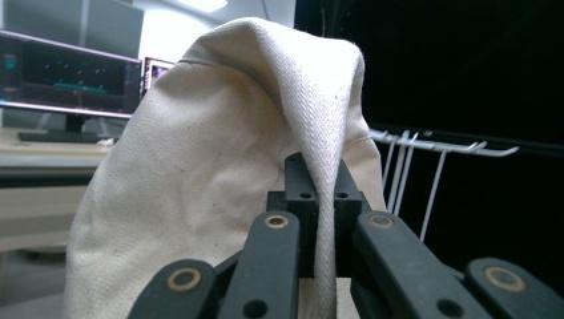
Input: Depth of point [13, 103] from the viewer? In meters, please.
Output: Estimated at 1.499m.
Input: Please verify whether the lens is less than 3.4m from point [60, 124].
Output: Yes.
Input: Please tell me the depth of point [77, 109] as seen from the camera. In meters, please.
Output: Its depth is about 1.629m.
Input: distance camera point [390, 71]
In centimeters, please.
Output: Roughly 133.6cm from the viewpoint.
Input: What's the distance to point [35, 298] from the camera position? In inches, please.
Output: I'd estimate 53.9in.
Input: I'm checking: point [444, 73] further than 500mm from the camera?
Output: Yes.
